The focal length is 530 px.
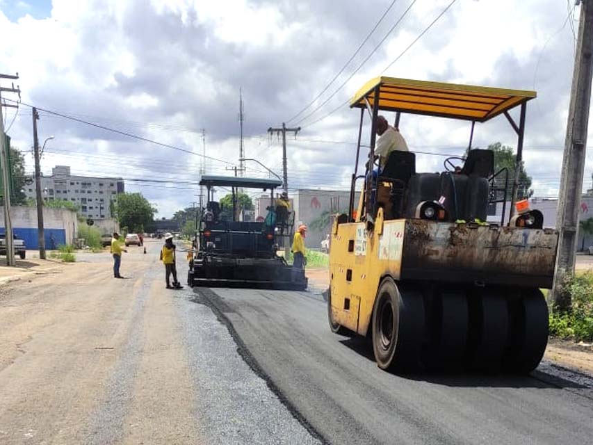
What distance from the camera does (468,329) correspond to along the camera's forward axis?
5.65 metres

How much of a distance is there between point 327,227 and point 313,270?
26951 millimetres

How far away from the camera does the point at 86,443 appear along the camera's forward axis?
3.77m

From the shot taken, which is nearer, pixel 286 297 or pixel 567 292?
pixel 567 292

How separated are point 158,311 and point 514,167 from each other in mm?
6690

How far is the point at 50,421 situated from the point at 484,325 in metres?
4.14

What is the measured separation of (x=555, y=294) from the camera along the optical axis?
8.44 meters

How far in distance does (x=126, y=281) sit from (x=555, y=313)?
490 inches

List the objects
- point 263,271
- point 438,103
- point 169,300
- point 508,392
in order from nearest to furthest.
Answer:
point 508,392 → point 438,103 → point 169,300 → point 263,271

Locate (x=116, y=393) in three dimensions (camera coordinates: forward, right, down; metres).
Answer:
(4.86, -1.64, 1.56)

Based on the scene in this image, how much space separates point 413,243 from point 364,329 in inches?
63.7

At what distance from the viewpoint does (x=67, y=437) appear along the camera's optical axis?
386cm

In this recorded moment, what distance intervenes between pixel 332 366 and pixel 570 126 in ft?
18.7

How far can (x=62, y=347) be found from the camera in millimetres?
6791

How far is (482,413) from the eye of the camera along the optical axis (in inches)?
173

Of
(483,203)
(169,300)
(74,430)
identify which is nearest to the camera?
(74,430)

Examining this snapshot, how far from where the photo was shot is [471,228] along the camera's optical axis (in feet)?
17.7

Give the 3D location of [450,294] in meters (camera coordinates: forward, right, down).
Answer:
(5.55, 1.61, 0.75)

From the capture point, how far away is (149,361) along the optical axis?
603 cm

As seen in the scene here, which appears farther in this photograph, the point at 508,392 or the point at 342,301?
the point at 342,301

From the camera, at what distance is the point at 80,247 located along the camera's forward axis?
170 feet

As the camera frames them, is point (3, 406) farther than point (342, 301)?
No

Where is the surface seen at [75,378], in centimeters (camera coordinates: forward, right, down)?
(536, -222, 157)
